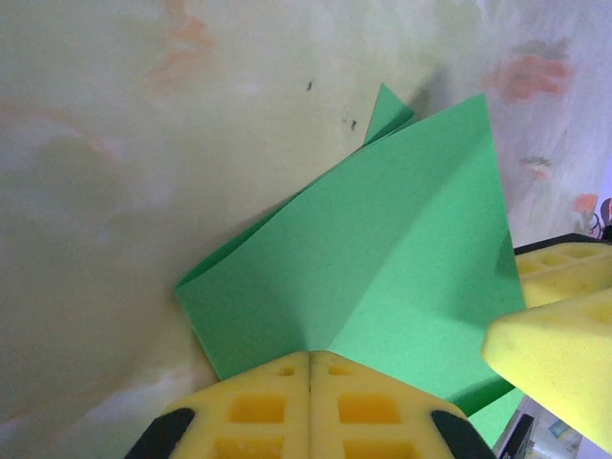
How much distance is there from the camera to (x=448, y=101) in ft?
0.394

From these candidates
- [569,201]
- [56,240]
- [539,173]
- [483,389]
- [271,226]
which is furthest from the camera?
[569,201]

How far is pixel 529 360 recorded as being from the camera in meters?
0.103

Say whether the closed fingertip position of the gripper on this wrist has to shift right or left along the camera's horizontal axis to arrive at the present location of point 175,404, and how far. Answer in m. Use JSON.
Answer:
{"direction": "left", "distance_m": 0.024}

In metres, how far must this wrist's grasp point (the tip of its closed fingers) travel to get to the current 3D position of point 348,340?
0.012

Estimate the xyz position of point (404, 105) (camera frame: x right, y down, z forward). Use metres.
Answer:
(0.026, -0.033, 0.101)

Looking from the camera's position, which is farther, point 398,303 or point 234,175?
point 398,303

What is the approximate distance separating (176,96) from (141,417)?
54 mm

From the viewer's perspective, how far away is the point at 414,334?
0.386ft

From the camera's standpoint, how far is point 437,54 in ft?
0.355

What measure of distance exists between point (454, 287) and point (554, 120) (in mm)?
166

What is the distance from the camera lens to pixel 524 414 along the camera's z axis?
0.427m

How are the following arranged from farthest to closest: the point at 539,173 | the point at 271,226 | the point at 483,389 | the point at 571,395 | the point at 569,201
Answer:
the point at 569,201 → the point at 539,173 → the point at 483,389 → the point at 571,395 → the point at 271,226

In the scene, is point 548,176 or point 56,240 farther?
point 548,176

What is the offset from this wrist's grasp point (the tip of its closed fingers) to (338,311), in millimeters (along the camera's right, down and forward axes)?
(7, -9, 1)

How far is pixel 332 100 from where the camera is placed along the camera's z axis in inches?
3.19

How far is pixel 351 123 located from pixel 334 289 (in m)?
0.040

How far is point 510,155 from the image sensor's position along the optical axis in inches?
6.99

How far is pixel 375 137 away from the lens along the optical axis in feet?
0.311

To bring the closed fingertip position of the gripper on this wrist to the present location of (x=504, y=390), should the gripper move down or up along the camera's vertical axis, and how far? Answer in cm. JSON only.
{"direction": "down", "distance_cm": 3.2}

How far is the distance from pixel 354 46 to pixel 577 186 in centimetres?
35.1

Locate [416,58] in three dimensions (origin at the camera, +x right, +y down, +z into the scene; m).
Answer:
(0.030, -0.046, 0.101)

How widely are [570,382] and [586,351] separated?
1.0 centimetres

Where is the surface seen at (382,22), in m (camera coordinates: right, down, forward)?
(0.018, -0.048, 0.087)

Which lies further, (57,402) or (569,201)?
(569,201)

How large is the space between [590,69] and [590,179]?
6.66 inches

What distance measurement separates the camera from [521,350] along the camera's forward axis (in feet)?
0.341
